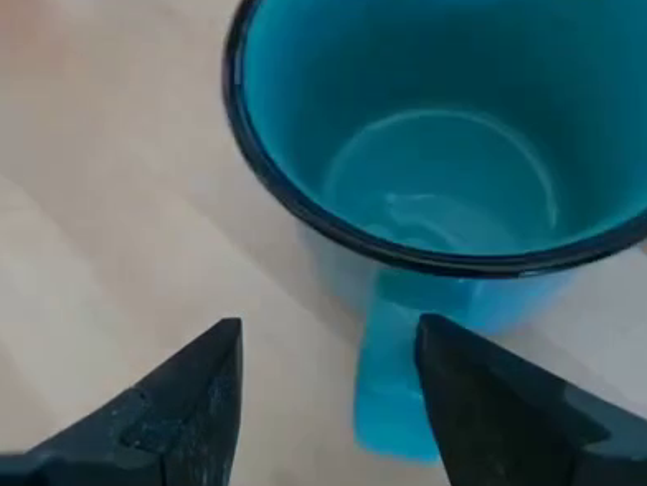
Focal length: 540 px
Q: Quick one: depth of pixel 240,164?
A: 22.8 centimetres
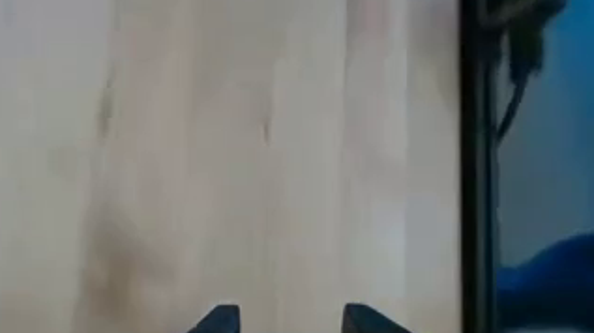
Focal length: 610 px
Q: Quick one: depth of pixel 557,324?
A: 42.0 centimetres
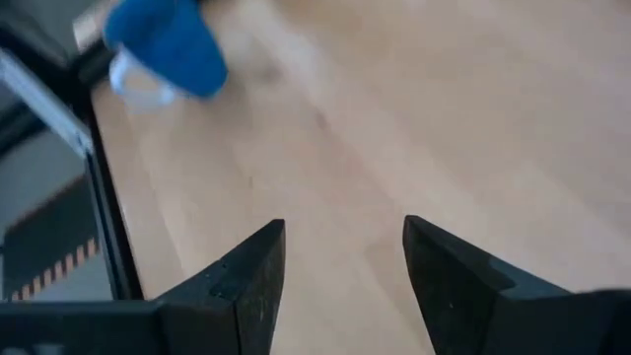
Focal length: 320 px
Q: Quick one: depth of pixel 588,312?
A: 4.3 centimetres
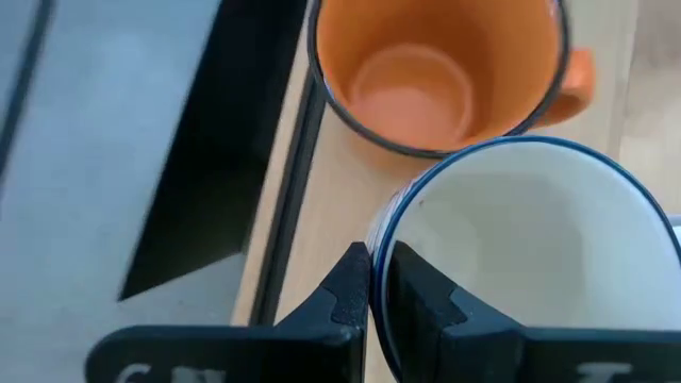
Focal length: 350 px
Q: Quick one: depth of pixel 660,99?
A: 27.9 centimetres
